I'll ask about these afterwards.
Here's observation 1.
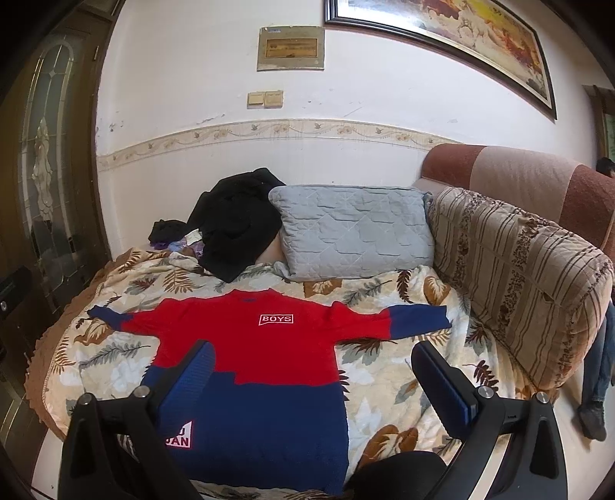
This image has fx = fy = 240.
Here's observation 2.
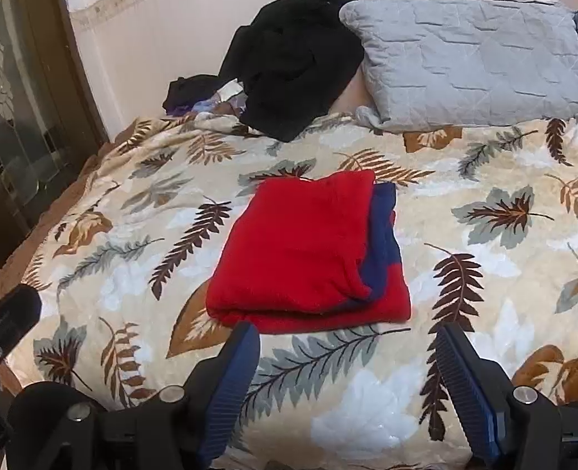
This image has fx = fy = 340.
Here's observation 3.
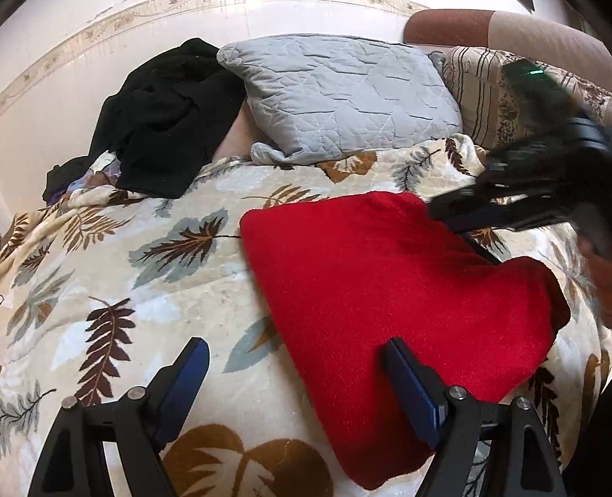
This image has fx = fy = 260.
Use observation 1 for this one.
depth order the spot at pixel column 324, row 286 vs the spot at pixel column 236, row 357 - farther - The spot at pixel column 324, row 286
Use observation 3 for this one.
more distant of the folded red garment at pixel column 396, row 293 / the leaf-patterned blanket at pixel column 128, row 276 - The leaf-patterned blanket
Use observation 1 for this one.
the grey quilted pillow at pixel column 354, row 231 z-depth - 78.4 cm
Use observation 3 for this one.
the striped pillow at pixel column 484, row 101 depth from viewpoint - 47.9 cm
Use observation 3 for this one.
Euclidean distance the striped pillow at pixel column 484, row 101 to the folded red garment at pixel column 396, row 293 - 69.3 cm
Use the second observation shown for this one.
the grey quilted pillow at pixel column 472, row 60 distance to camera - 57.6 cm
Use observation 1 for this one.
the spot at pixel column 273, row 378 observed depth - 41.3 cm
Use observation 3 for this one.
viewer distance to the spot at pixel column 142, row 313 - 20.5 cm
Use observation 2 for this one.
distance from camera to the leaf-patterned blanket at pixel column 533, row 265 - 33.0 cm
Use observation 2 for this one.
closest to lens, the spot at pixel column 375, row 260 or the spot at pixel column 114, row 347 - The spot at pixel column 375, row 260
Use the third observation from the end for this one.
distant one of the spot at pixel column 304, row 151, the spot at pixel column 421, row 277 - The spot at pixel column 304, row 151
